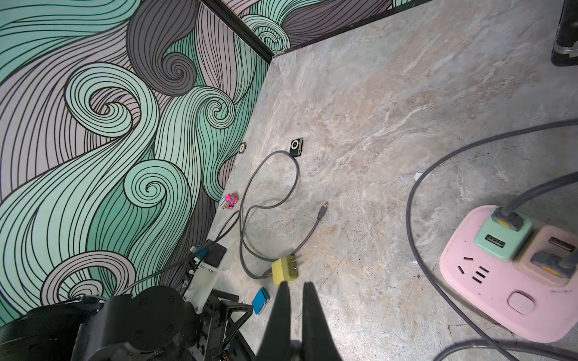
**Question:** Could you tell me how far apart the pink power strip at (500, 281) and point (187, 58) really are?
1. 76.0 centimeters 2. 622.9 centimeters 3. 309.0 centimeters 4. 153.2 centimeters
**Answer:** 1. 76.0 centimeters

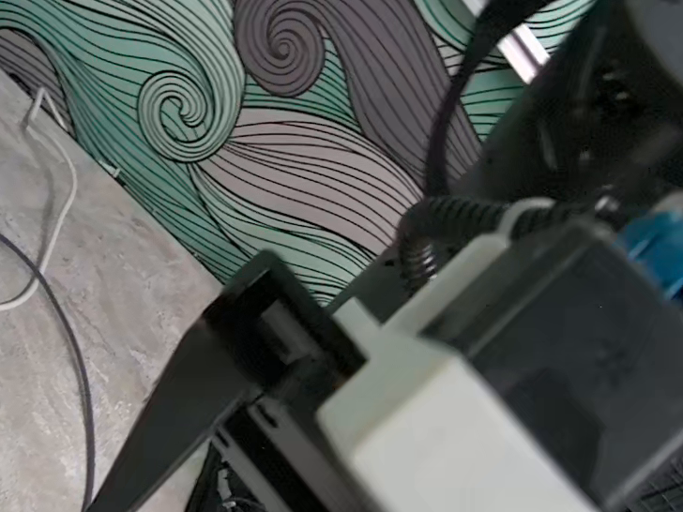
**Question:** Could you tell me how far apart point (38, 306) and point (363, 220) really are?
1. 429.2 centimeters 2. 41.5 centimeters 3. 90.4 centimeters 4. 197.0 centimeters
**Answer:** 2. 41.5 centimeters

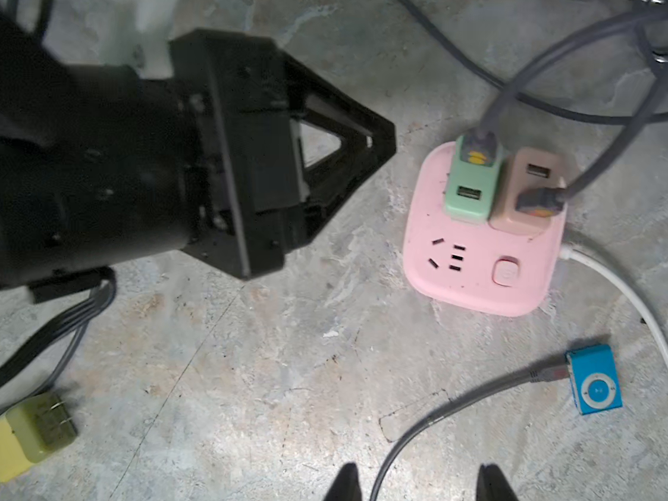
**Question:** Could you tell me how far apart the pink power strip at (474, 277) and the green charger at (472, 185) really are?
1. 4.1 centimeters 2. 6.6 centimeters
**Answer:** 2. 6.6 centimeters

